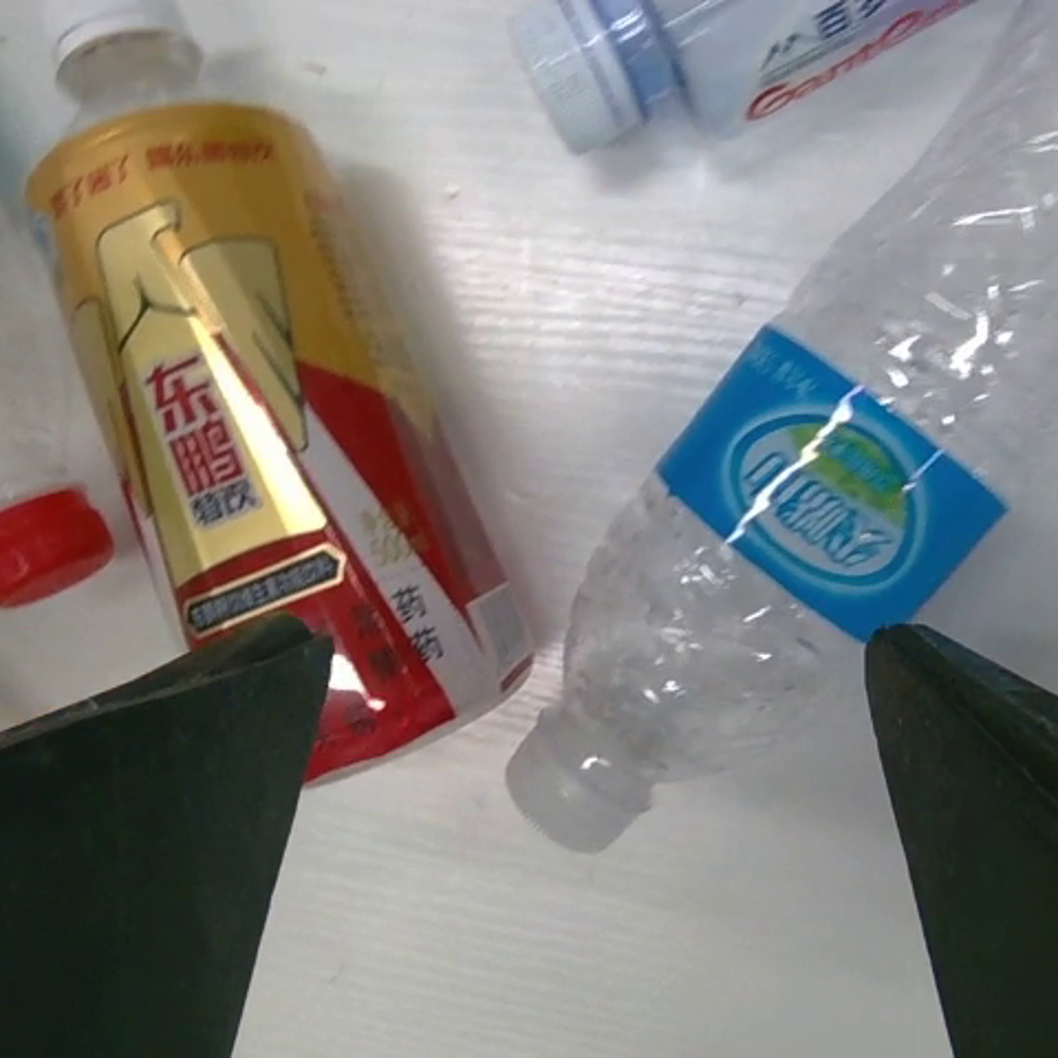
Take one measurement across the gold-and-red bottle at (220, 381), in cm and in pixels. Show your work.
True size: about 6.2 cm
Opposite edges: (106, 429), (387, 312)
Size in the image = sqrt((387 - 106)^2 + (429 - 312)^2) = 304 px
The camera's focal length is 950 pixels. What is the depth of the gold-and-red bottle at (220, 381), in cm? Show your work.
Depth = focal length * true size / size in the image = 950 * 6.2 / 304 = 19.4 cm
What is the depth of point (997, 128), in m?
0.179
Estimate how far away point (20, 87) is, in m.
0.257
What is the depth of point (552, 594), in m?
0.248
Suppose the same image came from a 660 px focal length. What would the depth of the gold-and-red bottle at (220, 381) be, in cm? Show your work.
Depth = focal length * true size / size in the image = 660 * 6.2 / 304 = 13.5 cm
